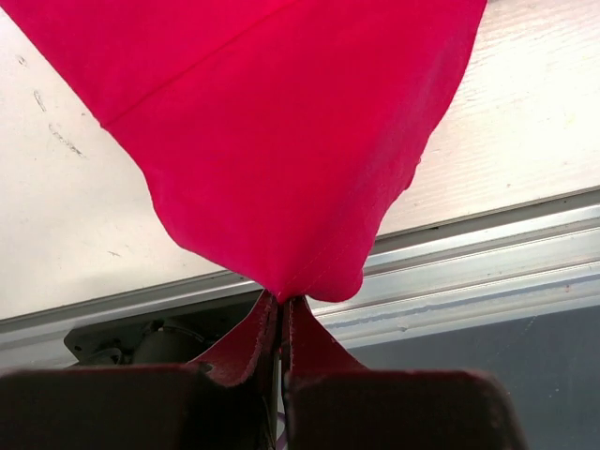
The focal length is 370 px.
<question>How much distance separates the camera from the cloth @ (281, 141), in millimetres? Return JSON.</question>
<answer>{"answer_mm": 203}</answer>
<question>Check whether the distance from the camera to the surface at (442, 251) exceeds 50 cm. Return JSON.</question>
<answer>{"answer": false}</answer>
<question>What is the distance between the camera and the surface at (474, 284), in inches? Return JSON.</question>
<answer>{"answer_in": 10.5}</answer>
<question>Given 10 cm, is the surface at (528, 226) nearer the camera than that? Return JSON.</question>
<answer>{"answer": false}</answer>
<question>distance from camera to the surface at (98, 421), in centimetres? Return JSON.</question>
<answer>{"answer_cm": 3.0}</answer>
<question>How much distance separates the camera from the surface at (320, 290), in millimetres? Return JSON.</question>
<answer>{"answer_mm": 160}</answer>
